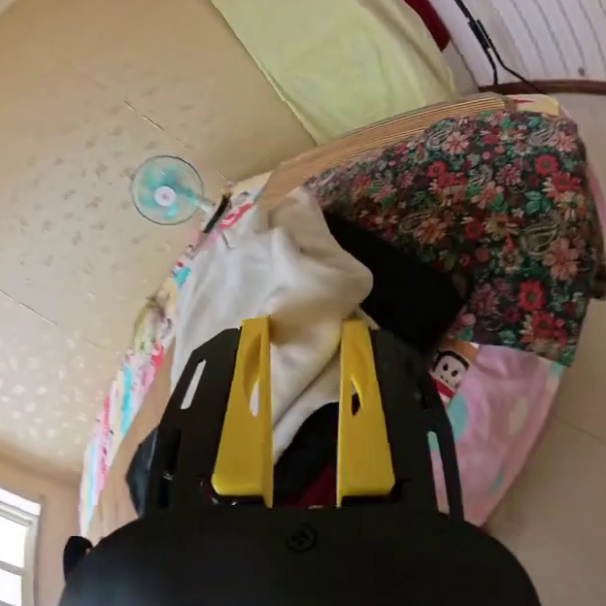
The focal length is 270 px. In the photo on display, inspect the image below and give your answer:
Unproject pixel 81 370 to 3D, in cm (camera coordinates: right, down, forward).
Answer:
(-149.9, 41.9, 143.3)

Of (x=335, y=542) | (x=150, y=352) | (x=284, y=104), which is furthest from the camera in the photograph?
(x=284, y=104)

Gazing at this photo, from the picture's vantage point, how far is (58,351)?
133.6 centimetres

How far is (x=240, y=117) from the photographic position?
64.05 inches

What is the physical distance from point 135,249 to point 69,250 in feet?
1.417

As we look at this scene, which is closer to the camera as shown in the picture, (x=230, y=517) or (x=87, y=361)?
(x=230, y=517)

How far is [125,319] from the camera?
5.078 feet

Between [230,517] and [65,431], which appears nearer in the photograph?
[230,517]

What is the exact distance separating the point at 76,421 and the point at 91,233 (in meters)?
1.329

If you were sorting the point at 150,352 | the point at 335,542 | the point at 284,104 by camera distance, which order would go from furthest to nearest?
the point at 284,104, the point at 150,352, the point at 335,542

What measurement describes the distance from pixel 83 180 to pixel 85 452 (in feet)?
6.257

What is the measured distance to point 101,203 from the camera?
1334mm

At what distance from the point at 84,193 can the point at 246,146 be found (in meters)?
1.089

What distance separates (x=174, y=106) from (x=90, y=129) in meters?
0.547

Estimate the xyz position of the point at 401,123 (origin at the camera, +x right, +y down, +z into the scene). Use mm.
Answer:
(211, -391, 501)

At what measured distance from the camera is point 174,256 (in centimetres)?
163.4

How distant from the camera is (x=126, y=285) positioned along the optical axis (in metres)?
1.515

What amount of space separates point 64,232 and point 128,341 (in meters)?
0.817

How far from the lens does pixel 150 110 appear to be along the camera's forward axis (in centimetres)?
132.8

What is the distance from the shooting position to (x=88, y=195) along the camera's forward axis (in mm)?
1281

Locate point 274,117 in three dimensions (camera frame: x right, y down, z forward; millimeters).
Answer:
(-205, -1352, 1743)

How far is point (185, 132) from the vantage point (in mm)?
1481
